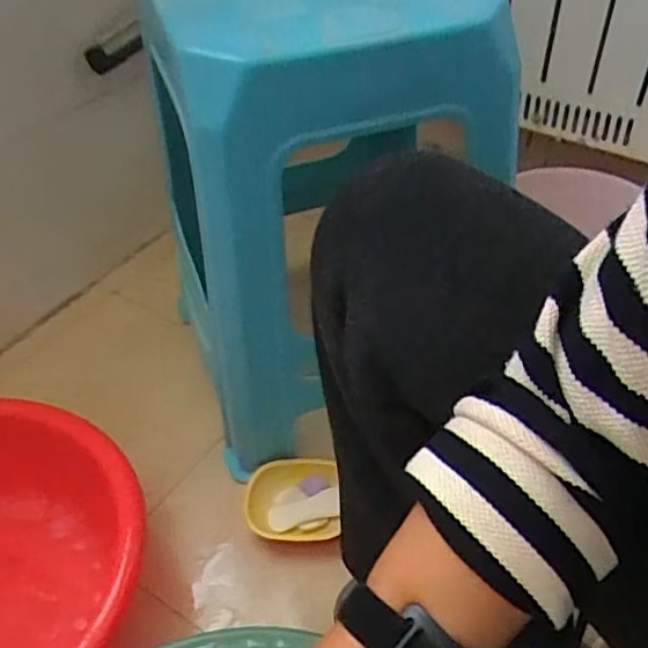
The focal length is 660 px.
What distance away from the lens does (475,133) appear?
580mm

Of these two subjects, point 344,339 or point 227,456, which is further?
point 227,456

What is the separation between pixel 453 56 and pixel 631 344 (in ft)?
1.151

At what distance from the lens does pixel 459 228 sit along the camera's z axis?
377 millimetres

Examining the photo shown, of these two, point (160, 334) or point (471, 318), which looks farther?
point (160, 334)

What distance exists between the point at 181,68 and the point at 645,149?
69.2 cm

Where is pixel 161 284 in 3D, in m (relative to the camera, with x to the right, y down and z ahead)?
(-0.258, -0.062, 1.086)

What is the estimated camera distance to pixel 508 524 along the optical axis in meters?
0.282

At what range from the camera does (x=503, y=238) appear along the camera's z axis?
37.3cm

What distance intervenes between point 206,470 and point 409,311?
494mm

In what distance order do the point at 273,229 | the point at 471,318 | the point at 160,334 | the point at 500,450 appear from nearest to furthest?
the point at 500,450 → the point at 471,318 → the point at 273,229 → the point at 160,334

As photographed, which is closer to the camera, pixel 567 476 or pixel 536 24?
pixel 567 476

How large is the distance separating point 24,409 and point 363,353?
48.4cm

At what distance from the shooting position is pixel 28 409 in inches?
28.20

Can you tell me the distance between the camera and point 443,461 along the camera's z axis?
30.8cm

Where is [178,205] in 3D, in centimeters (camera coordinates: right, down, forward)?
(-17.2, -14.0, 81.3)

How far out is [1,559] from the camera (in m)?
0.721

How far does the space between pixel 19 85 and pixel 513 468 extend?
3.018ft

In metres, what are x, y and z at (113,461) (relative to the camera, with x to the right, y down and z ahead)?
(-0.214, 0.141, 0.685)

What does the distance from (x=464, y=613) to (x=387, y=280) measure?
0.585 ft

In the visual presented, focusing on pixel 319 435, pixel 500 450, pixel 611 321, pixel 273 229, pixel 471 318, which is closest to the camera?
pixel 611 321

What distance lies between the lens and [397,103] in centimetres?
53.1

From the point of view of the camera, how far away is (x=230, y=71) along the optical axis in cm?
50.2
